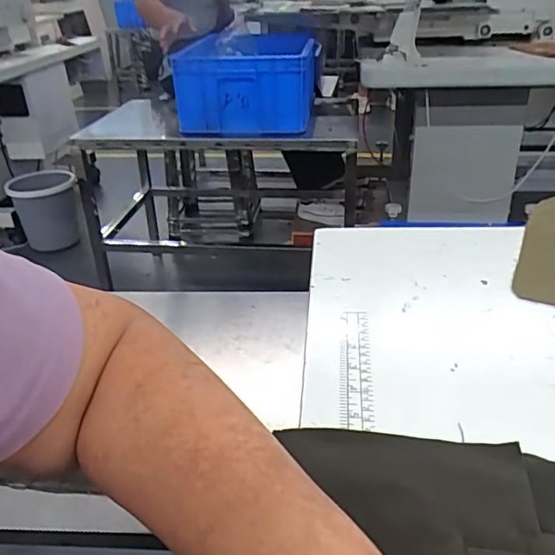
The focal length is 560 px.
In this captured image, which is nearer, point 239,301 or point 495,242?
point 495,242

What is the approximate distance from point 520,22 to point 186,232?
1.454m

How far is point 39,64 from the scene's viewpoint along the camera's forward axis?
2185 millimetres

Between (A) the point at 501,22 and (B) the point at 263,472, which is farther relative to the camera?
(A) the point at 501,22

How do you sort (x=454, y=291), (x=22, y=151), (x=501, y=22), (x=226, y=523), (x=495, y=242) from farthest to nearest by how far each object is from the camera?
(x=22, y=151) → (x=501, y=22) → (x=495, y=242) → (x=454, y=291) → (x=226, y=523)

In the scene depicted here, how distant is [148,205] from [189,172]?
391 mm

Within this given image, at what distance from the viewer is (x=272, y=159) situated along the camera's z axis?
281.9 cm

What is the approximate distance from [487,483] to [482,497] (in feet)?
0.035

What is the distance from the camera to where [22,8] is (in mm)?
2182

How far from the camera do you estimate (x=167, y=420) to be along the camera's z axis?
0.279m

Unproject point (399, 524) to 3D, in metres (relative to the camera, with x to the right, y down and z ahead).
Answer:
(0.064, 0.129, 0.290)

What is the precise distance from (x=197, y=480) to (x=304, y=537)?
60mm

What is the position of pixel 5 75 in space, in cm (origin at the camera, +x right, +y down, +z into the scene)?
(-102.0, -75.5, 208.7)

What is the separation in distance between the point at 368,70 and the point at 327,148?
29.2 cm

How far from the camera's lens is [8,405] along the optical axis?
0.264 metres

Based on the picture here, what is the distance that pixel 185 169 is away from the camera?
8.344 ft

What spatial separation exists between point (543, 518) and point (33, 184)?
2.358 meters

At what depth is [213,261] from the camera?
201.2cm

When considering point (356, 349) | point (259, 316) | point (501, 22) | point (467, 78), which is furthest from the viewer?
point (501, 22)

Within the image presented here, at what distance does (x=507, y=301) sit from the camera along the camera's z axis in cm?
49.3

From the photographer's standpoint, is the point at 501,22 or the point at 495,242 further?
the point at 501,22

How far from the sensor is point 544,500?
31.0 cm

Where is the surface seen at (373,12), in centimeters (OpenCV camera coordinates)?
(30.7, -84.9, 178.4)
